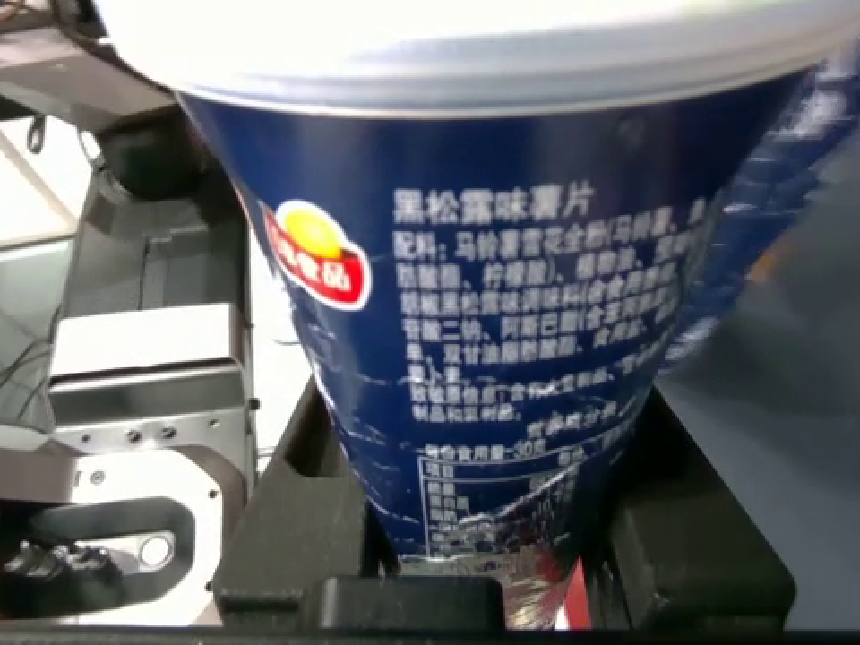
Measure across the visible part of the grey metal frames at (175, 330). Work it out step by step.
Real size: about 14.5 cm
Edges: (54, 330), (249, 330)
Size in the image = 249 - 54 = 195 px
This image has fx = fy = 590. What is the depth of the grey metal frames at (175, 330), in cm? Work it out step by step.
Distance from the camera = focal length * real size / size in the image = 590 * 14.5 / 195 = 43.9 cm
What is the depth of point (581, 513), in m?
0.081
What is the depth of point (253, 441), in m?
0.441
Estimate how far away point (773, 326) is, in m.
0.294
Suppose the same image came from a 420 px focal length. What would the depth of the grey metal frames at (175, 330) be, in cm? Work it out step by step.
Distance from the camera = focal length * real size / size in the image = 420 * 14.5 / 195 = 31.2 cm
